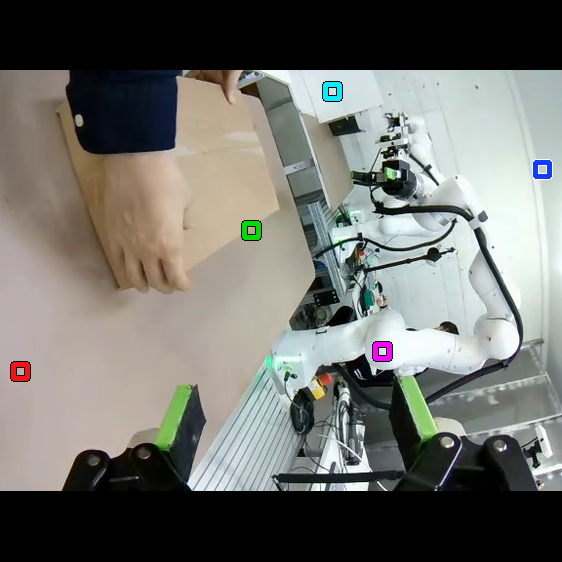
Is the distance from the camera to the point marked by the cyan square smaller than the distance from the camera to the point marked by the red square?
no
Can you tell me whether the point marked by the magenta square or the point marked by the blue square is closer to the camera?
the point marked by the magenta square
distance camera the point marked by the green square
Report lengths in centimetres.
around 77.9 centimetres
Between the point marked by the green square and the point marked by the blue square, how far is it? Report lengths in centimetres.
around 289.8 centimetres
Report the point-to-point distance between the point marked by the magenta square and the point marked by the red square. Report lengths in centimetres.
around 83.4 centimetres
